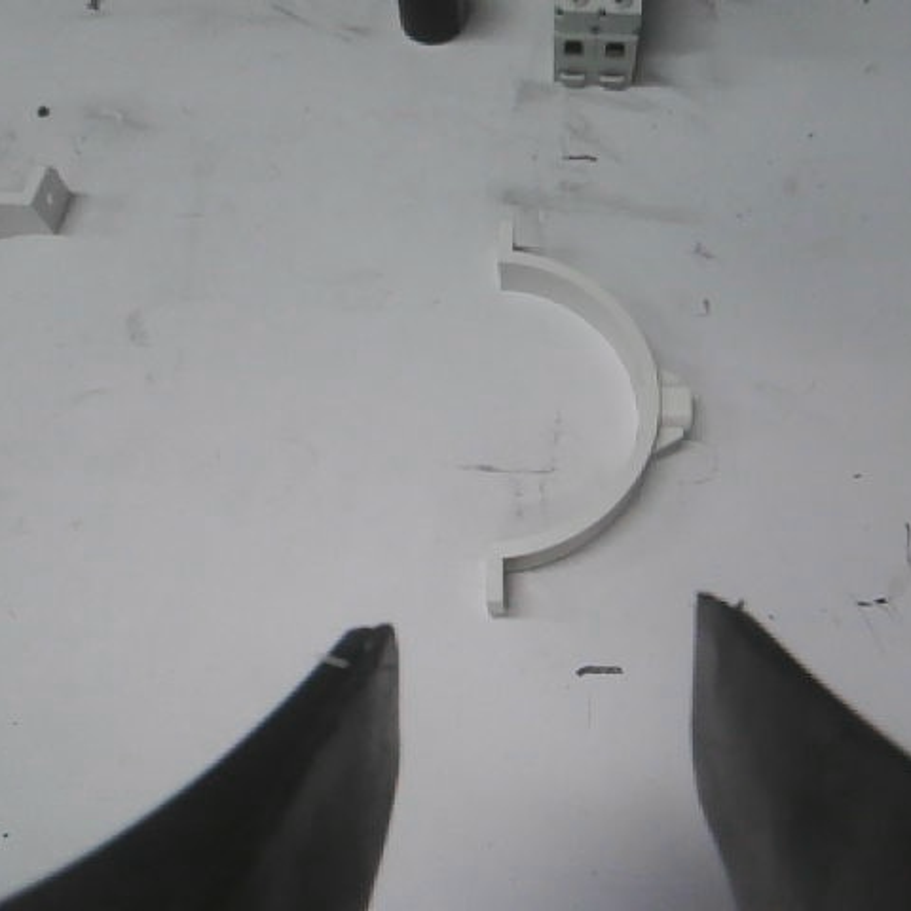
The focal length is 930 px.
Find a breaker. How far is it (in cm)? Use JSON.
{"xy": [583, 48], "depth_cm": 39.9}
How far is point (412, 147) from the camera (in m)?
0.405
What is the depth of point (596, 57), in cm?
40.3
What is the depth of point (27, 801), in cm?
30.2
